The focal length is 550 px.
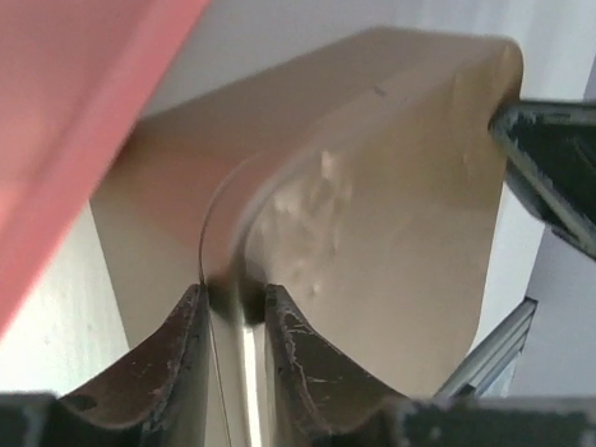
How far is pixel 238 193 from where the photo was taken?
13.6 centimetres

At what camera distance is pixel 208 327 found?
0.135m

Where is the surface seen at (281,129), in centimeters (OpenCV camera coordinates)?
(-0.5, -2.7, 16.0)

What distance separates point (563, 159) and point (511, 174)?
33 millimetres

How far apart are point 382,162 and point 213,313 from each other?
7.3 centimetres

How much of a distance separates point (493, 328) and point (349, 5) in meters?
0.514

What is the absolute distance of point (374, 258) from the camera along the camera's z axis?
190 mm

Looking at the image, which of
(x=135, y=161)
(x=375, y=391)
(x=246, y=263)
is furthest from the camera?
(x=135, y=161)

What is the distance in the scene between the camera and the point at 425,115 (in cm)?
19.1

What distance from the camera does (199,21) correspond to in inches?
7.00

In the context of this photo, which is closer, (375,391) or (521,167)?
(375,391)

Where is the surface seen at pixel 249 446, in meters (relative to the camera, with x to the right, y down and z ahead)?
(-0.014, 0.064, 0.155)

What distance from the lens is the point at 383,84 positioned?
0.188 meters

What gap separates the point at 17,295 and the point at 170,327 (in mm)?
74

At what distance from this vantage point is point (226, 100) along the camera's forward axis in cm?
18.4

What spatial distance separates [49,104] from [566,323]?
773mm

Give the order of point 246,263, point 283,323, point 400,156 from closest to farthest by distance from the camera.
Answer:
point 283,323
point 246,263
point 400,156

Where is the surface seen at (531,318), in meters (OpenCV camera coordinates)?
(0.316, 0.130, 0.781)

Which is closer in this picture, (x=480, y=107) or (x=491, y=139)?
(x=480, y=107)

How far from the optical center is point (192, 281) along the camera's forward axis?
0.144 m

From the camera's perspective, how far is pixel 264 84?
0.642 ft

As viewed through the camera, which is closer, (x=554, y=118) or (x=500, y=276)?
(x=554, y=118)

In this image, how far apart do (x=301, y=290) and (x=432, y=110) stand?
8.2 cm
